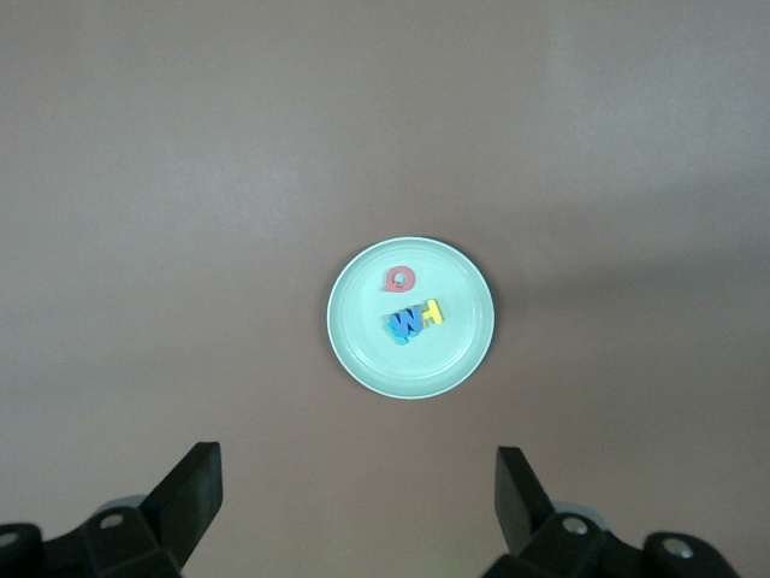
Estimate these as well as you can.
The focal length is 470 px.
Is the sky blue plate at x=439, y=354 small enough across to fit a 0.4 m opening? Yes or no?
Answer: Yes
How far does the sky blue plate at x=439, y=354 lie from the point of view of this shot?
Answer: In camera coordinates, the sky blue plate at x=439, y=354 has a depth of 0.585 m.
